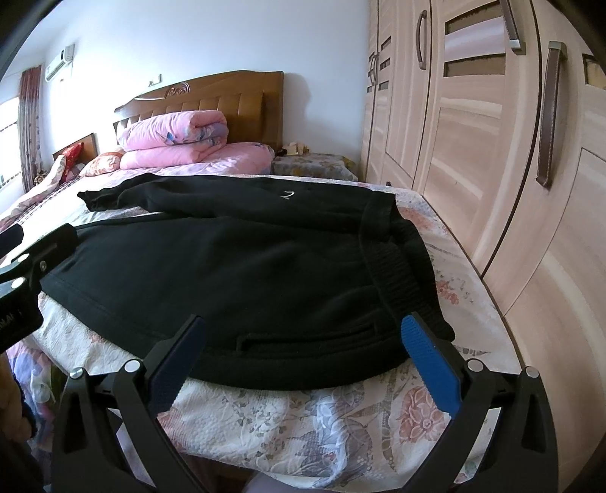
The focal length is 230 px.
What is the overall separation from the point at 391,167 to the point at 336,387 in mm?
872

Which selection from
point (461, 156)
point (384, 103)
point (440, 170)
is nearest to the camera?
point (461, 156)

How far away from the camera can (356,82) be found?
1.371 m

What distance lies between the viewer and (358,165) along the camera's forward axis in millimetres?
1739

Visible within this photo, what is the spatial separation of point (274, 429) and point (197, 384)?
75mm

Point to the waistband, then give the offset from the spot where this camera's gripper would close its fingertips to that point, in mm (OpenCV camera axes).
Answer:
[398,280], offset (97, -5, 105)

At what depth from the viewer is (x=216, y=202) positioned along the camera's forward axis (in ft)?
1.225

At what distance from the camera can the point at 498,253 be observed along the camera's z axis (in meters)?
0.256

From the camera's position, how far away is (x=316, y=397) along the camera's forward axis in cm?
16.1

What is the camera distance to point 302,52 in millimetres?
1268

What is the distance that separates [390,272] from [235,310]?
0.168 meters

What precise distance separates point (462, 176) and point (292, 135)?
157.4 cm

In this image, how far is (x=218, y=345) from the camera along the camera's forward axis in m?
0.182

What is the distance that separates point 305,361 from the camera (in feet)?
0.567

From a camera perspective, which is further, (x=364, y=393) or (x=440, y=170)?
(x=440, y=170)

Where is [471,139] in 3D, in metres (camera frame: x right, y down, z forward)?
(0.302, -0.203, 0.310)

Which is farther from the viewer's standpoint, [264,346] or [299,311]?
[299,311]

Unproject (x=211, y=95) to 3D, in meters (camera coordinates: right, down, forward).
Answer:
(-0.722, -1.196, 1.401)
